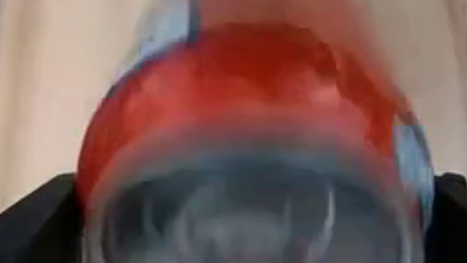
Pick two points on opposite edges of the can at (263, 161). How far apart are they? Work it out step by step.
True size ≈ 6.1 cm
Endpoints: (79, 161), (429, 161)
Size in pixels = 429 - 79 = 350 px
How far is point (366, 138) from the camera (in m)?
0.092
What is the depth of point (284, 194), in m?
0.091
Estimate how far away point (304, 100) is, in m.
0.092
